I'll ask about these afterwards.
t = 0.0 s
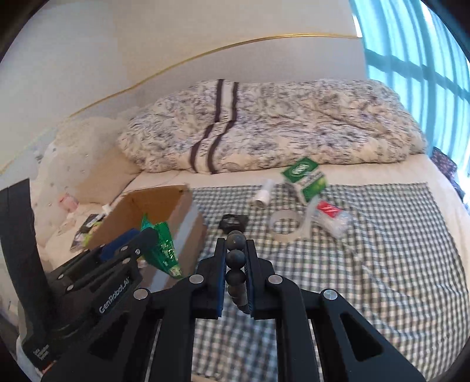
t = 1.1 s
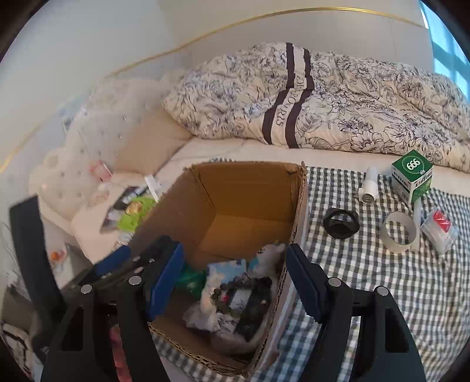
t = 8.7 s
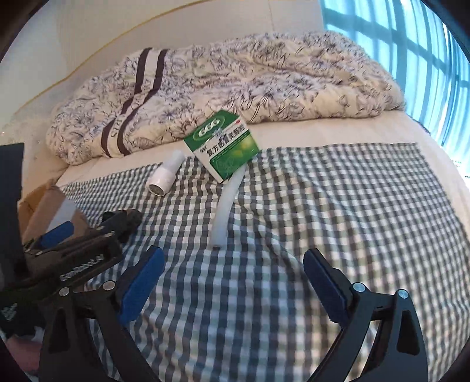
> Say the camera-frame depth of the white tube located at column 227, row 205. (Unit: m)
About 0.263 m.
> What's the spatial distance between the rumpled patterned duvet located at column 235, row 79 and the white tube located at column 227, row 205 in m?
It's about 0.470 m.
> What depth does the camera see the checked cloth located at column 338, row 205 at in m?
Somewhere near 0.219 m.
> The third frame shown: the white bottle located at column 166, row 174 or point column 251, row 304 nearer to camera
Point column 251, row 304, by the look of it.
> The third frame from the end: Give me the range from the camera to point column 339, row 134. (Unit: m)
Around 0.557 m.
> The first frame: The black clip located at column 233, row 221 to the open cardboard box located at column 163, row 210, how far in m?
I get 0.194 m.
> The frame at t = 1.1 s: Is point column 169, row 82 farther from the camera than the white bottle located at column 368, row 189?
Yes
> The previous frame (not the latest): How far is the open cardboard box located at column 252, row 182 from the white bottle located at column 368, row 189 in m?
Around 0.252 m, point to point.
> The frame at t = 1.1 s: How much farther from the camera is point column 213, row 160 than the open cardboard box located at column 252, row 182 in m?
by 0.288 m
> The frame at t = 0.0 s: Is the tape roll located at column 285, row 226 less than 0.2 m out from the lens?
No
